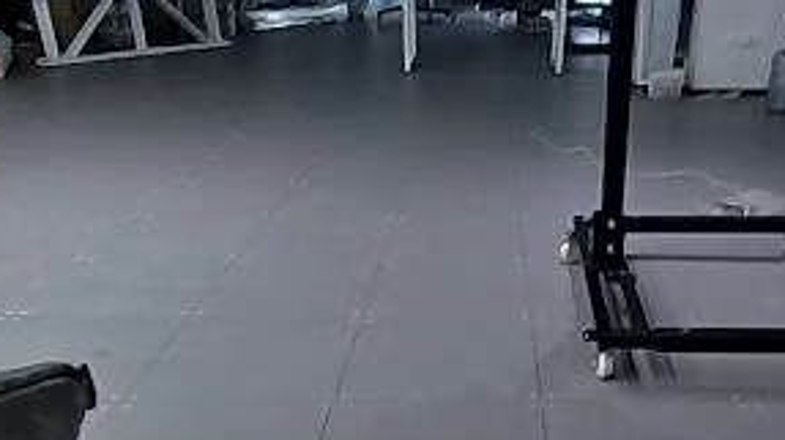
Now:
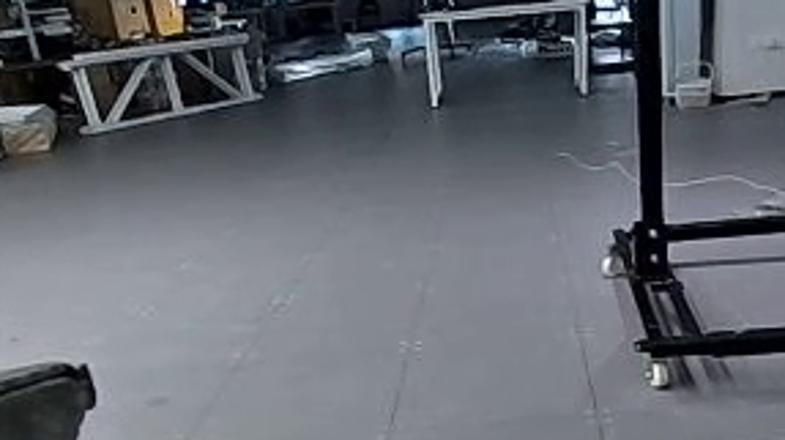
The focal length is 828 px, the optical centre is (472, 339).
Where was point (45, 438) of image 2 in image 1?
on the gripper
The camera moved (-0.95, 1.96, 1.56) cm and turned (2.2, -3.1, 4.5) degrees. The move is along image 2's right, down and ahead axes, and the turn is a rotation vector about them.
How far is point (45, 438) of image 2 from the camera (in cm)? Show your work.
Match in image 1: it moves with the camera, so can't triangulate
Estimated depth: about 8.6 cm
